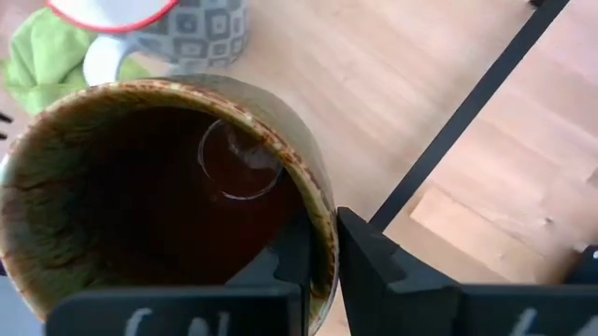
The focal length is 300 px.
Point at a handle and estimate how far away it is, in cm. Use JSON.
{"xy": [110, 48], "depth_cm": 14.2}
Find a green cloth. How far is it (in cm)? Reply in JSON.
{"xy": [42, 70], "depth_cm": 37.3}
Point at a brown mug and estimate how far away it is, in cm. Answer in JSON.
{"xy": [119, 215], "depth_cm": 12.9}
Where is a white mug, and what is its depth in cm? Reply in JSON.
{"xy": [190, 32], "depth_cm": 14.7}
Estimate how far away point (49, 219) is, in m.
0.101
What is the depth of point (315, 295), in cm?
9.1
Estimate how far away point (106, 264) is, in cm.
11.6
